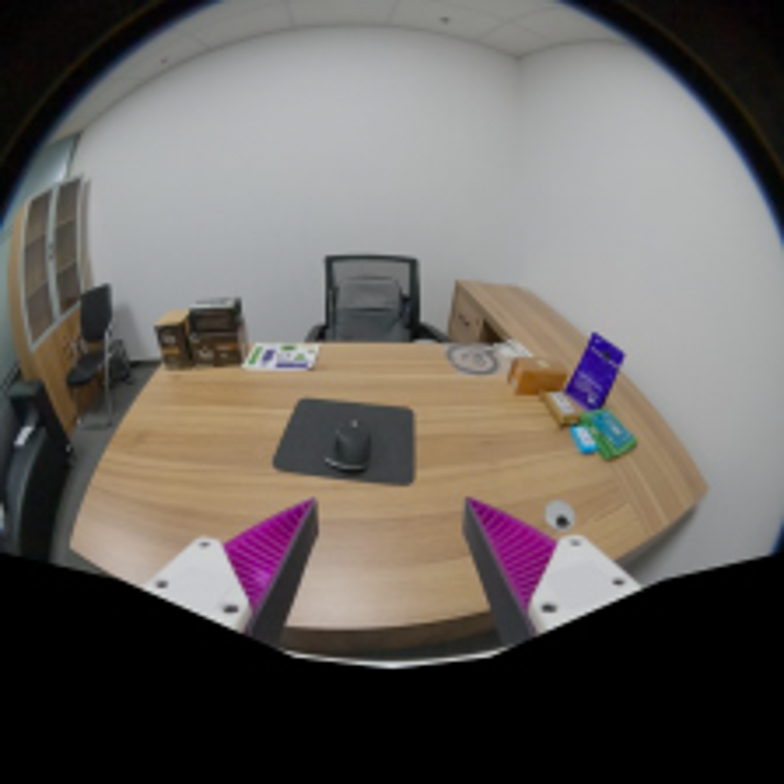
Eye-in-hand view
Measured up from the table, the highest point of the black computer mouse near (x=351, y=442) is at 0.035 meters.
